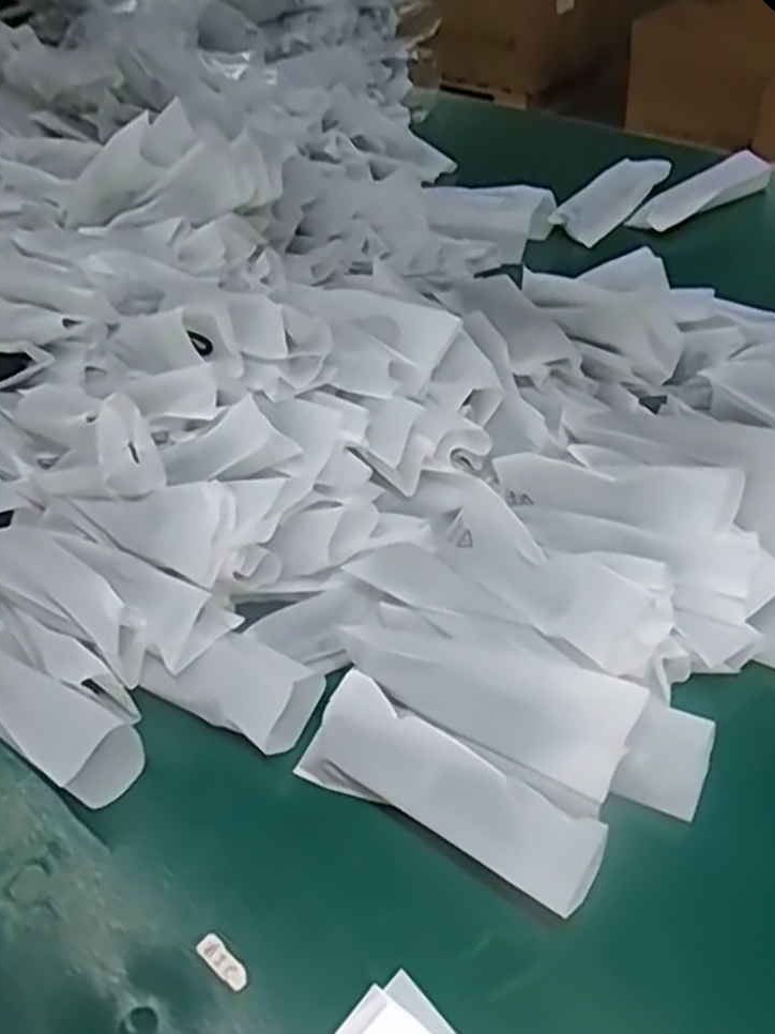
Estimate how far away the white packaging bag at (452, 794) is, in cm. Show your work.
Edges: (322, 719), (599, 868)
Actual size: about 15.1 cm
Size in pixels = sqrt((599 - 322)^2 + (868 - 719)^2) = 315 px
Focal length: about 860 px
Distance from the camera = focal length * actual size / size in pixels = 860 * 15.1 / 315 = 41.2 cm
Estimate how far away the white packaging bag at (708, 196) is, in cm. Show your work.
Edges: (625, 224), (768, 163)
Actual size: about 15.5 cm
Size in pixels = sqrt((768 - 625)^2 + (224 - 163)^2) = 155 px
Distance from the camera = focal length * actual size / size in pixels = 860 * 15.5 / 155 = 86.0 cm
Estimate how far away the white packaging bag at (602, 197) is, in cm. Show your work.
Edges: (570, 237), (666, 159)
Actual size: about 12.5 cm
Size in pixels = sqrt((666 - 570)^2 + (237 - 159)^2) = 124 px
Distance from the camera = focal length * actual size / size in pixels = 860 * 12.5 / 124 = 86.7 cm
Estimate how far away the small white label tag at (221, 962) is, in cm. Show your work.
Edges: (202, 938), (245, 987)
Actual size: about 2.9 cm
Size in pixels = sqrt((245 - 202)^2 + (987 - 938)^2) = 65 px
Distance from the camera = focal length * actual size / size in pixels = 860 * 2.9 / 65 = 38.4 cm
